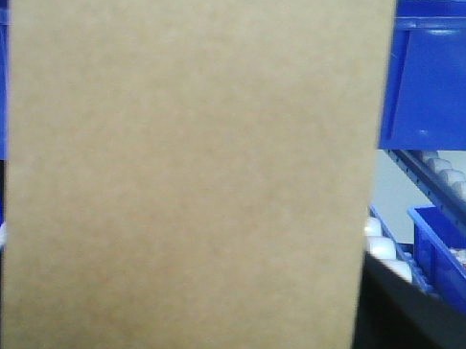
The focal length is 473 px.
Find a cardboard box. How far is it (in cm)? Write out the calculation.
Pixel: (197, 151)
Opposite edges: (7, 146), (373, 155)
Size in pixels = sqrt((373 - 7)**2 + (155 - 146)**2) = 366 px
Actual size ~ 5.5 cm
Depth = focal length * actual size / size in pixels = 473 * 5.5 / 366 = 7.1 cm
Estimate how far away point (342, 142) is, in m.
0.071
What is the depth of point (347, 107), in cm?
7.0
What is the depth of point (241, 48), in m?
0.064
